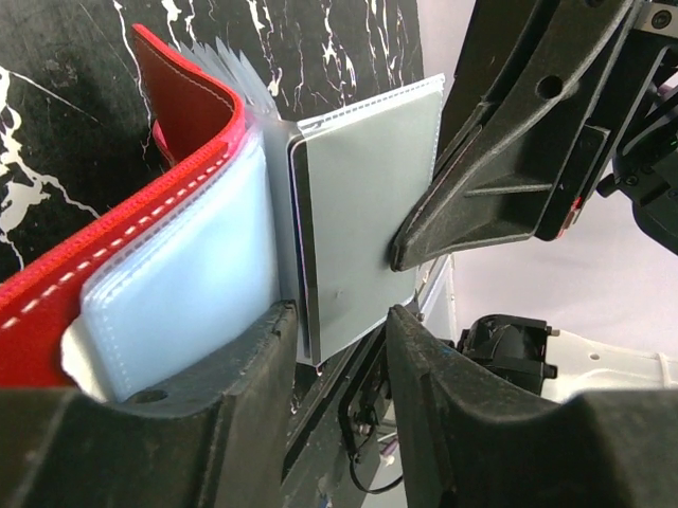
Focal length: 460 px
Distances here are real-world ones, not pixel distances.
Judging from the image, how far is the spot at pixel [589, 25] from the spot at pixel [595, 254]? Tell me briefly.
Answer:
Approximately 21.1 inches.
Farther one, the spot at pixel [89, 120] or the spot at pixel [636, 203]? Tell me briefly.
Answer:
The spot at pixel [636, 203] is more distant.
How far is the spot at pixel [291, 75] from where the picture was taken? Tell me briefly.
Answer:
The spot at pixel [291, 75] sits about 11.5 inches away.
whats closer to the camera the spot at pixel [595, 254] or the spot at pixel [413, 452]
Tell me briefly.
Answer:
The spot at pixel [413, 452] is closest.
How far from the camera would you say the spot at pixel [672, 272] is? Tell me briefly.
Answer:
That's 22.9 inches.
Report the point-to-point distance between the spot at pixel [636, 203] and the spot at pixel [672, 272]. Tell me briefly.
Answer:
My estimate is 17.2 inches.
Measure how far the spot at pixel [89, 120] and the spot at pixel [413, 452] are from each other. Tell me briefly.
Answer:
It's about 6.3 inches.
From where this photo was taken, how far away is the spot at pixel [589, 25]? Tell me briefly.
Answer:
About 6.0 inches from the camera.
